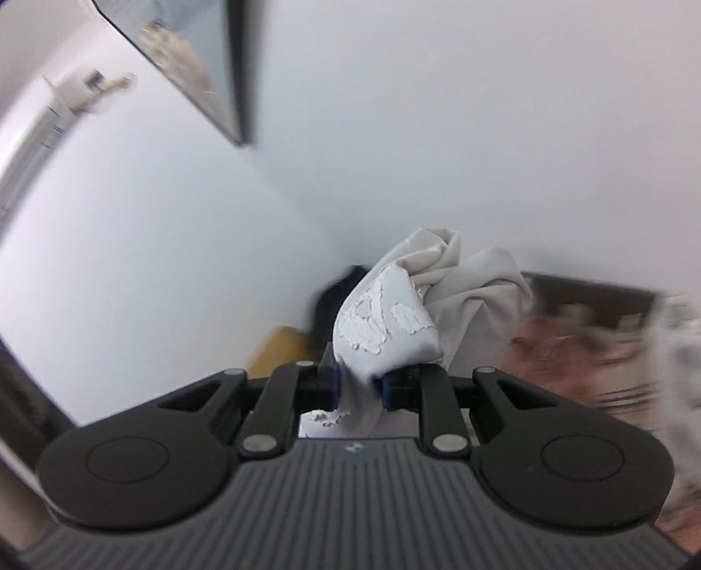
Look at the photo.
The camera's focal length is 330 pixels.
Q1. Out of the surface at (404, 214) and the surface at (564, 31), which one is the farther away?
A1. the surface at (404, 214)

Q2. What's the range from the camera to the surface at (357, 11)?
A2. 219 mm

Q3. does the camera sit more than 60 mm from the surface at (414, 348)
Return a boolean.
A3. true

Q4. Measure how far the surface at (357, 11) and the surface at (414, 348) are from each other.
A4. 280 mm

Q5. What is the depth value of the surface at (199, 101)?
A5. 772 mm

